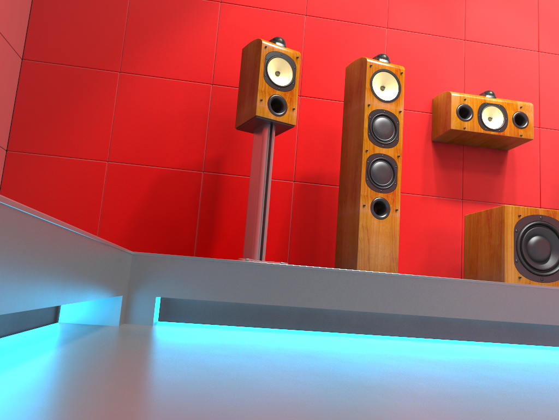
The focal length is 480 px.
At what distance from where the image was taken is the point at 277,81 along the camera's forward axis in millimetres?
2182

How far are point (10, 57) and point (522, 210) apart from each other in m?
2.57

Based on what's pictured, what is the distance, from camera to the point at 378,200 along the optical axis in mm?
2160

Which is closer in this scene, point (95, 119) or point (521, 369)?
point (521, 369)

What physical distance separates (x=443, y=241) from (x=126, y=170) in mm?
1802

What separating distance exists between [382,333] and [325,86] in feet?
4.79

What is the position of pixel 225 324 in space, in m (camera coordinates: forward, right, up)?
(1.94, -0.22, -0.46)

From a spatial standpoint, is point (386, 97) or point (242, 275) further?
point (386, 97)

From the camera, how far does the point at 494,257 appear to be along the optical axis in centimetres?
222

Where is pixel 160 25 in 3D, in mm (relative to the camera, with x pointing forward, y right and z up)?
(2701, -666, 1025)

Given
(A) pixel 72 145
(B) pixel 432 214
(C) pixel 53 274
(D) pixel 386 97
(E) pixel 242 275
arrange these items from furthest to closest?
(B) pixel 432 214 > (A) pixel 72 145 > (D) pixel 386 97 > (E) pixel 242 275 > (C) pixel 53 274

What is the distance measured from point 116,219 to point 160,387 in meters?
1.90

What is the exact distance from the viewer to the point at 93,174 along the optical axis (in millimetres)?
2527

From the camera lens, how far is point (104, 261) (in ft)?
4.19

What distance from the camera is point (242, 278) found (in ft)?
5.85

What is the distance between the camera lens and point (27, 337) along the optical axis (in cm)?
117

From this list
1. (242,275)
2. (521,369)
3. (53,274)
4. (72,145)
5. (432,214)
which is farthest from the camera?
(432,214)

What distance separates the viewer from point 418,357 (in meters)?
1.37

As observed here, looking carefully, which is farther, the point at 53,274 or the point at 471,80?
the point at 471,80

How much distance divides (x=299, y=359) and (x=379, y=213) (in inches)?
46.5

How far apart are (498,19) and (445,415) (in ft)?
9.84

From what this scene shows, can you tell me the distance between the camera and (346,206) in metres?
2.25

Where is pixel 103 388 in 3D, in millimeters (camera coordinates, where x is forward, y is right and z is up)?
(710, -257, -261)
